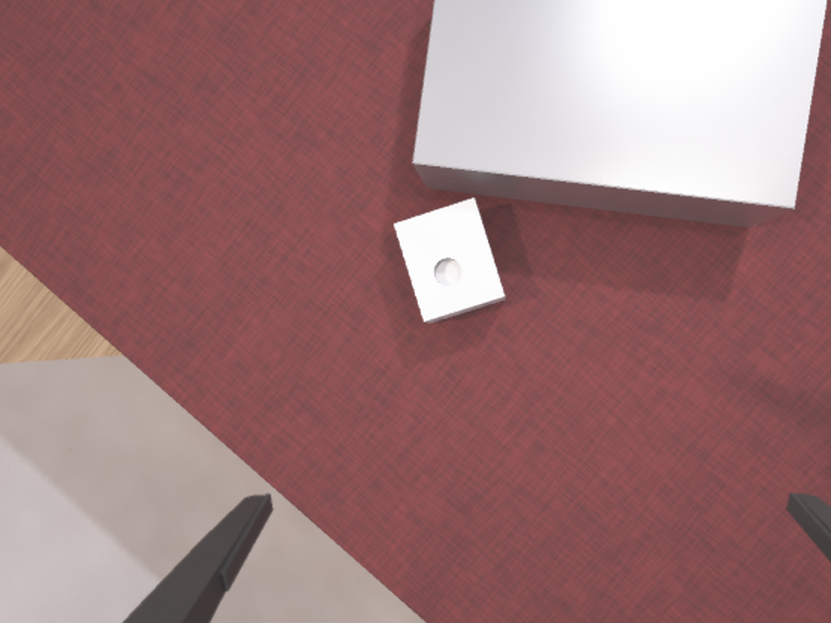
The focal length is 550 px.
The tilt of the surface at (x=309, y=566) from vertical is 0 deg.
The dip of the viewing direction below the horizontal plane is 80 deg.
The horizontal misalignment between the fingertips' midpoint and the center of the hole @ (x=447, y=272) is 0.081 m.
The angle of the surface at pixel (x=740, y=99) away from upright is 90 deg.
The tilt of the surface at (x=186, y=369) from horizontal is 0 deg.
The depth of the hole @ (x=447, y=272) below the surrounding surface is 0.010 m.
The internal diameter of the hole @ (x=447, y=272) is 0.017 m.
